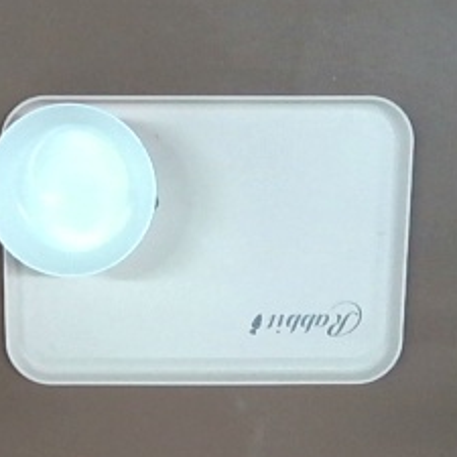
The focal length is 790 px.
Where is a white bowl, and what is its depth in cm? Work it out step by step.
Pixel: (66, 171)
Edge pixels: (70, 104), (70, 275)
Apparent span = 275 - 104 = 171 px
True span ~ 12.1 cm
Depth = focal length * true span / apparent span = 790 * 12.1 / 171 = 55.9 cm
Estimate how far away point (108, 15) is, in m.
0.574
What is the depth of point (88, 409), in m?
0.622
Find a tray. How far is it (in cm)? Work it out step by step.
Pixel: (265, 277)
Edge pixels: (207, 98), (207, 382)
Apparent span = 382 - 98 = 284 px
True span ~ 21.8 cm
Depth = focal length * true span / apparent span = 790 * 21.8 / 284 = 60.6 cm
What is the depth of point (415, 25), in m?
0.575
